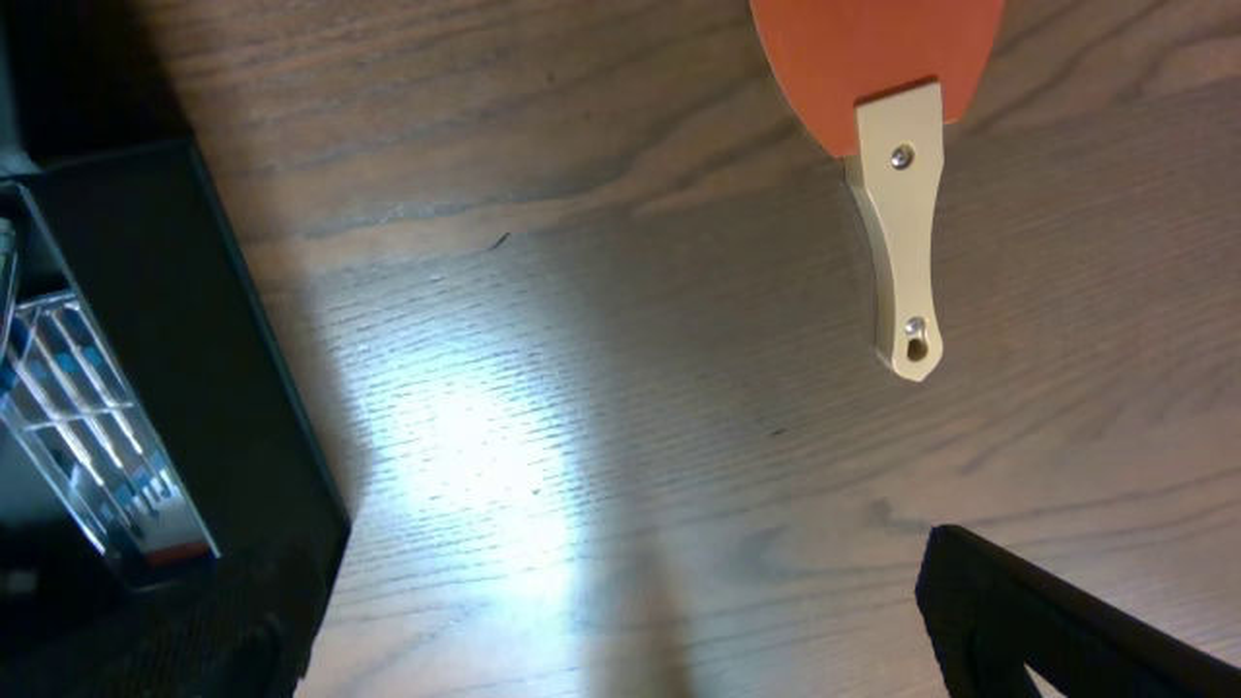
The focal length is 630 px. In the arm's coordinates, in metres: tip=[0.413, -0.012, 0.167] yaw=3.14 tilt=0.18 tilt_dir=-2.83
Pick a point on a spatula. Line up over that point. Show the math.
Spatula: pixel (898, 214)
Spot straight below the gripper: (544, 273)
Gap right in the picture ≈ 0.142 m
Gap up in the picture ≈ 0.025 m
Picture right, in the arm's axes = (cos(yaw), sin(yaw)) = (cos(3.14), sin(3.14)) = (-1.000, 0.002)
Picture up, in the arm's axes = (-sin(yaw), cos(yaw)) = (-0.002, -1.000)
Move = gap right * picture right + gap up * picture up = 0.142 * (-1.000, 0.002) + 0.025 * (-0.002, -1.000) = (-0.142, -0.025) m
Target = tip + move = (0.413, -0.012) + (-0.142, -0.025) = (0.271, -0.037) m
Length of the move = sqrt((-0.142)^2 + (-0.025)^2) = 0.144 m
Lined up before the move (within 0.02 m)? 0.144 >= 0.02, so no
